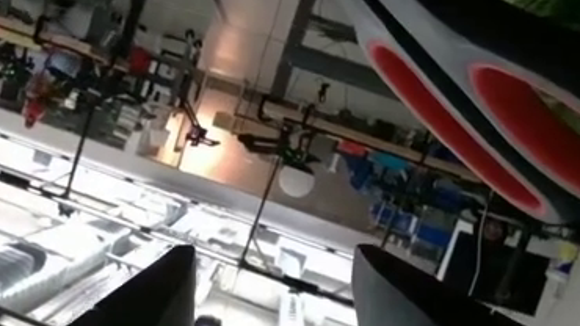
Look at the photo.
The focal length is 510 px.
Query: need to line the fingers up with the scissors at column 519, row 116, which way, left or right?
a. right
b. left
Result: a
